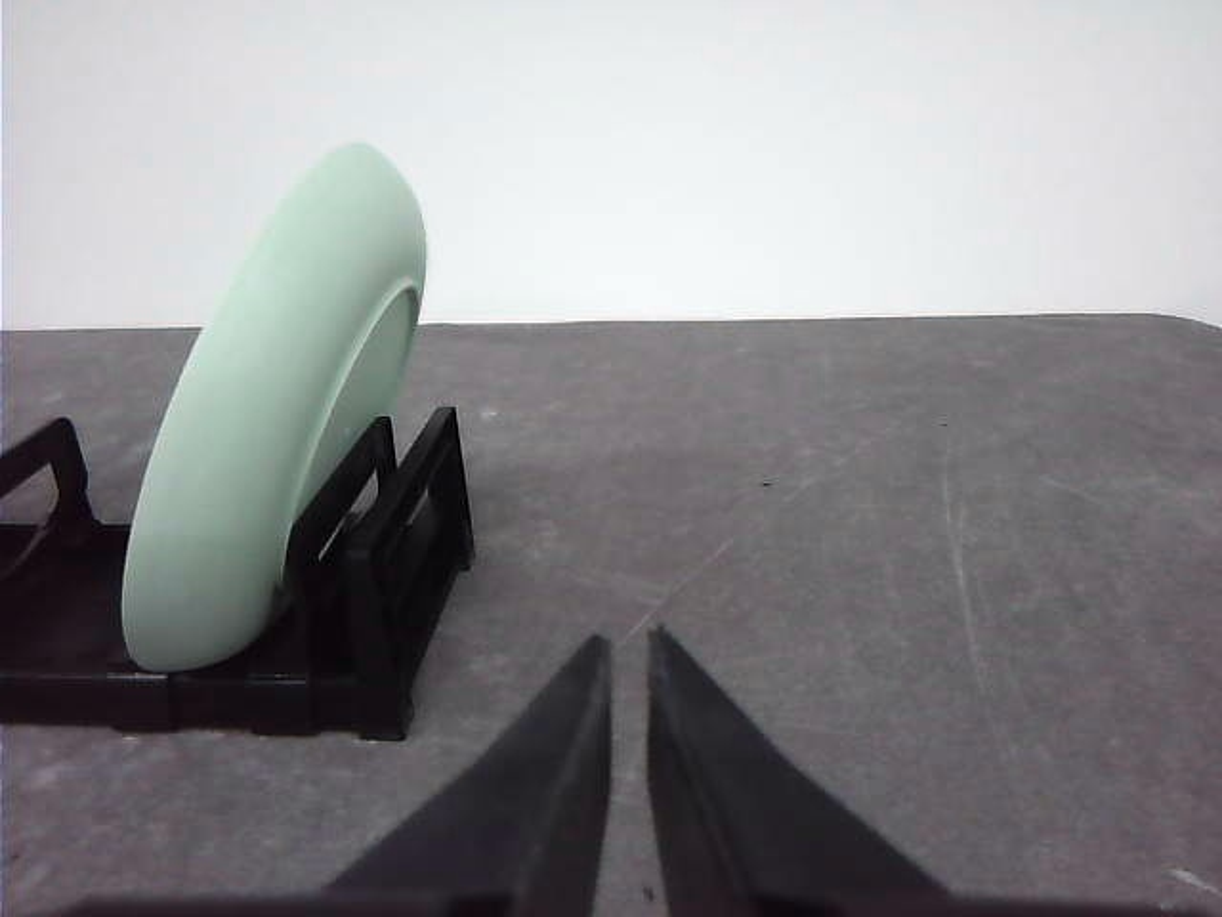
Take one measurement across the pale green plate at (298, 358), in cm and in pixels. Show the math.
Physical size ≈ 17.5 cm
Edges: (132, 658), (402, 182)
Size in pixels = √((402 - 132)² + (658 - 182)²) = 547 px
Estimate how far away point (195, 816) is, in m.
0.280
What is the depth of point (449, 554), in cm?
39.0
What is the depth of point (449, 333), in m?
0.716
